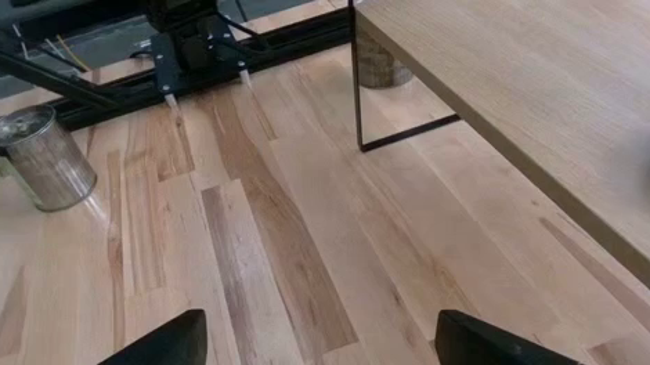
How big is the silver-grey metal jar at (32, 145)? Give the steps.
True size ≈ 11.5 cm
Opposite edges: (11, 113), (71, 205)
Size in pixels = √((71 - 11)² + (205 - 113)²) = 110 px
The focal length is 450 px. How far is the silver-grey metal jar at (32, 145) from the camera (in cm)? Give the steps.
Distance from the camera = focal length × true size / size in pixels = 450 × 11.5 / 110 = 47.0 cm
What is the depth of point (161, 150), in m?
0.556
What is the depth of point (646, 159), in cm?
20.2
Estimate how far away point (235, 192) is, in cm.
47.4
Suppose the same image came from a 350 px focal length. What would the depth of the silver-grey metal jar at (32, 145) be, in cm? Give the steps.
Distance from the camera = focal length × true size / size in pixels = 350 × 11.5 / 110 = 36.6 cm
